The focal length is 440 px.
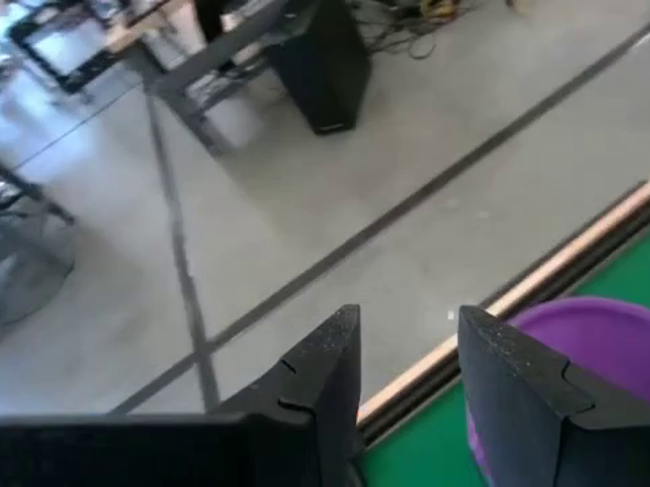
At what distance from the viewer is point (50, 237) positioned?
336.1cm

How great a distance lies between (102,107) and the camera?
468.0cm

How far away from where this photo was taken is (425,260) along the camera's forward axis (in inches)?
64.62

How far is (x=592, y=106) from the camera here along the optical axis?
1698 mm

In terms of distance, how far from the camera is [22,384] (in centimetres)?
247.7

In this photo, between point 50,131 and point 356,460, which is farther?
point 50,131

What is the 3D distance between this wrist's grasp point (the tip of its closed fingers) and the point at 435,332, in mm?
1402

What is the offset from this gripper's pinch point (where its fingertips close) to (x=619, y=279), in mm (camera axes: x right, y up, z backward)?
(296, -19, -332)

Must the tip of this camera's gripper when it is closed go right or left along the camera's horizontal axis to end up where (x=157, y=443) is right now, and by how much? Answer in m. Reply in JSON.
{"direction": "left", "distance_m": 0.035}

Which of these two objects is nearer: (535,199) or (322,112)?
(535,199)

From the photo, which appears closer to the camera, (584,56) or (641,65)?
(641,65)

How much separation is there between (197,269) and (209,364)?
1.997 ft

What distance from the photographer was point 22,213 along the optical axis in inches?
133.01

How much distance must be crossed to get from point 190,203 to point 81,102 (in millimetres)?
2641

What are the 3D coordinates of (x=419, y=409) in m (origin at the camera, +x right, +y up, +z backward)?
(0.103, -0.180, -0.465)

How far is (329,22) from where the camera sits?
2245mm

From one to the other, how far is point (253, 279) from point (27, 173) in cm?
340.7

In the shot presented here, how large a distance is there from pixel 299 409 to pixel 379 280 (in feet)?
5.441

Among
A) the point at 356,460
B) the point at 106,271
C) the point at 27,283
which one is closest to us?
the point at 356,460

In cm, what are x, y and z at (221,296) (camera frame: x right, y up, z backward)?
(-47.6, -25.1, -211.0)

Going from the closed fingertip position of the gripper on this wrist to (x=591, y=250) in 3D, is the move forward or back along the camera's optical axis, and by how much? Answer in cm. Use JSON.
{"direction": "forward", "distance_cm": 35.4}

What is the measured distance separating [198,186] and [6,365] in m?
1.479

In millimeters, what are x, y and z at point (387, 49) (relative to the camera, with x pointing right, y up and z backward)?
(408, 1240, -2777)

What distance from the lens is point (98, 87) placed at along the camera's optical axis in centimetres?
468.4

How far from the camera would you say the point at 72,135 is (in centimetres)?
461.4

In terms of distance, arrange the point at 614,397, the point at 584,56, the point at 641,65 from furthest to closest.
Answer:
the point at 584,56, the point at 641,65, the point at 614,397

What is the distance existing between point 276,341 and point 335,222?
601mm
